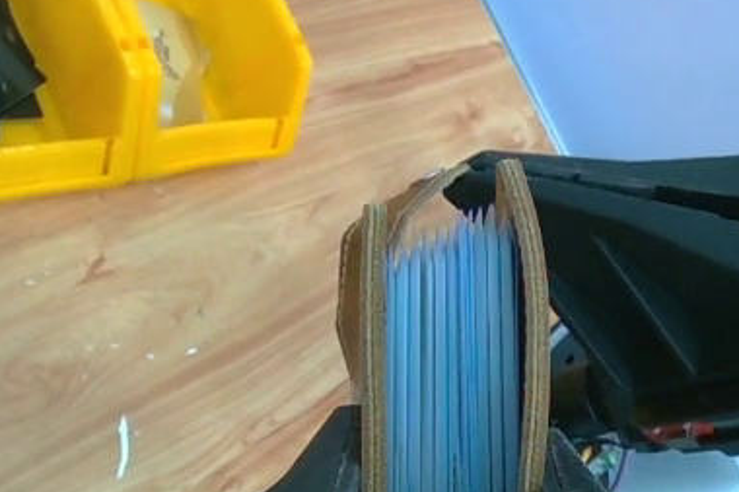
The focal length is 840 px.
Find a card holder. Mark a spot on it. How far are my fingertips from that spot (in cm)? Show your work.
Where the fingertips would meet: pixel (460, 426), depth ≈ 14.9 cm
Card holder: pixel (440, 317), depth ≈ 12.3 cm
Forward = object depth − fingertip depth = 12.3 − 14.9 = -2.6 cm
Right of the fingertips ≈ -0.3 cm
Down from the fingertips ≈ -1.9 cm
Distance = √(forward² + right² + down²) = √((-2.6)² + (-0.3)² + (-1.9)²) = 3.2 cm
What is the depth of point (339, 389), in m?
0.57
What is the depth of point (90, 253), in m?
0.47
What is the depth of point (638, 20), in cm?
84.7
